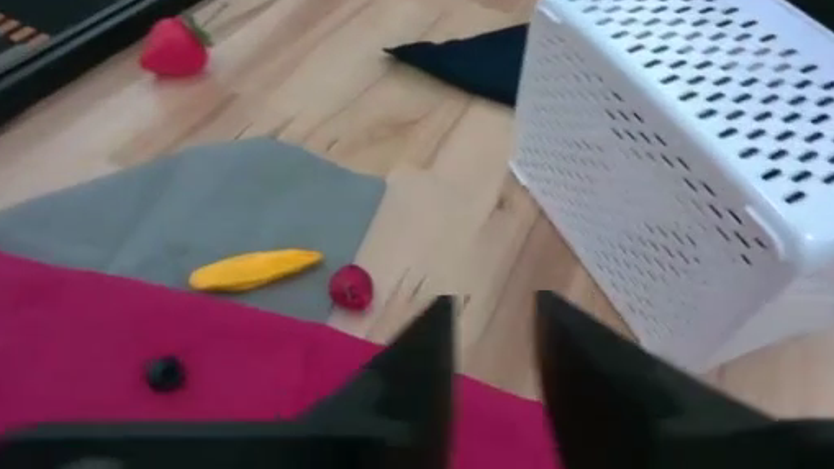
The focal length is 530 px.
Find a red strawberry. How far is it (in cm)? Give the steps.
Location: (177, 43)
Opposite edges: (175, 17), (175, 76)
Size in pixels = 76 - 17 = 59 px
True size: about 3.9 cm
Depth = focal length * true size / size in pixels = 530 * 3.9 / 59 = 35.0 cm
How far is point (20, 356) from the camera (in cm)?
22.5
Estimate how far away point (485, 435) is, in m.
0.24
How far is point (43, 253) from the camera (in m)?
0.26
